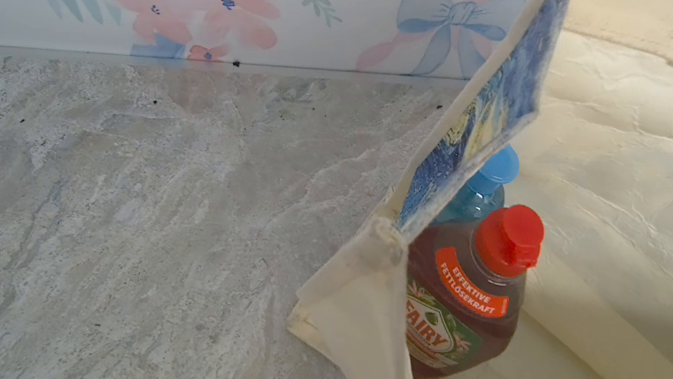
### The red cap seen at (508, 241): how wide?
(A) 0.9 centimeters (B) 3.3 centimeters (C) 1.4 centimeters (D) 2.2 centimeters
(B) 3.3 centimeters

